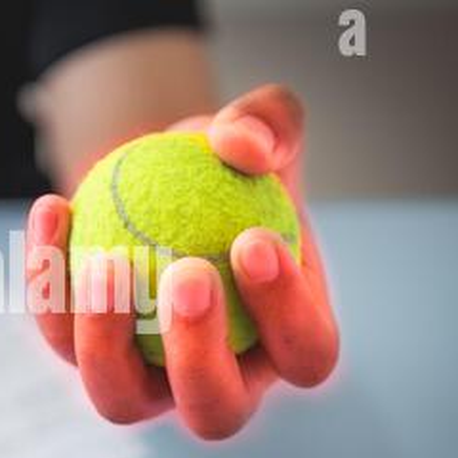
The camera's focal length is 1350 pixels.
1. distance camera the tennis ball near x=176, y=218
Round it.
15 in from the camera.
2. For this image, is the spot at pixel x=128, y=201 less than 30 in away from the camera?
Yes
3. Is the spot at pixel x=226, y=182 farther from the camera than the spot at pixel x=65, y=434, or is it the other way around?
Farther: the spot at pixel x=65, y=434
4. Looking at this photo, what's the depth of the spot at pixel x=205, y=205? Round it.
15 in or so.
5. How far are the spot at pixel x=65, y=434 and the spot at pixel x=205, y=205 from each other? Round it.
It's about 8 in.
6. Say how far the spot at pixel x=128, y=201 is from the spot at pixel x=226, y=182. Round it.
About 1 in apart.
